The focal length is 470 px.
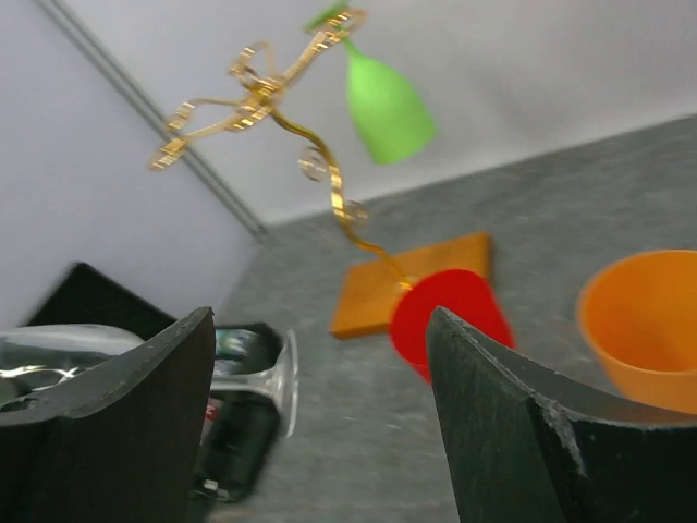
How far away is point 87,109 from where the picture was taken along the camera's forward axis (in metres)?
0.813

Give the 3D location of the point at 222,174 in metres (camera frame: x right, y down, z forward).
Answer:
(-0.270, -0.185, 0.994)

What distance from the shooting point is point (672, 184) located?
51.8 cm

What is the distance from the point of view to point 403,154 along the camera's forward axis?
0.514 meters

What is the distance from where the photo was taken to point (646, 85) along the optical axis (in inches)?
23.28

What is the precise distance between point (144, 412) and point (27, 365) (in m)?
0.219

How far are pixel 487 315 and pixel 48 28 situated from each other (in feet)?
2.855

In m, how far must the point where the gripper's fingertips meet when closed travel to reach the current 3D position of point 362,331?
0.471

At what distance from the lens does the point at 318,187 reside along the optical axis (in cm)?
91.9

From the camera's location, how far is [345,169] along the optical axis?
2.831ft

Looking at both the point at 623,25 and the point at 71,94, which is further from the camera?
the point at 71,94

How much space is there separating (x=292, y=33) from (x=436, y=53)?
0.704ft

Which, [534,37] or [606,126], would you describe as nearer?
[534,37]

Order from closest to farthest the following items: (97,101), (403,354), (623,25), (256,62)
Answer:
(403,354) → (623,25) → (256,62) → (97,101)

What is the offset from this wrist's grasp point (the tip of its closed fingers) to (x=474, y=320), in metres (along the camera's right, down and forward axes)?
(0.107, 0.029, 0.224)

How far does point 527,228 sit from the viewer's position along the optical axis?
0.591 m

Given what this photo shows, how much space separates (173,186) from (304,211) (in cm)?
26.8

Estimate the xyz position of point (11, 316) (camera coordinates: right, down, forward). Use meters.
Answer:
(-0.511, 0.083, 0.683)

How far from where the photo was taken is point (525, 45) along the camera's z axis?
0.603m

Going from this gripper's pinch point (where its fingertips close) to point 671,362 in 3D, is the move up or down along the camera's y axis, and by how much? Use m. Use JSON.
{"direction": "down", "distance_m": 0.050}

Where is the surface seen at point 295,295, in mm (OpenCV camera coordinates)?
(-88, 57, 776)

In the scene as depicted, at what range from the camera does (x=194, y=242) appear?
0.955 m

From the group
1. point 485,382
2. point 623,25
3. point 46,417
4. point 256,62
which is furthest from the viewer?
point 256,62

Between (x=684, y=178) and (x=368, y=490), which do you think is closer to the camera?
(x=368, y=490)

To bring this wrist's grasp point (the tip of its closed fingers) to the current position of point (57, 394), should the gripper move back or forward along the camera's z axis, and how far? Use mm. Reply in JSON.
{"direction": "back", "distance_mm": 71}

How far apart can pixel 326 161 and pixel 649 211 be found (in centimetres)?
34.7

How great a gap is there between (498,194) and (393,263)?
195 millimetres
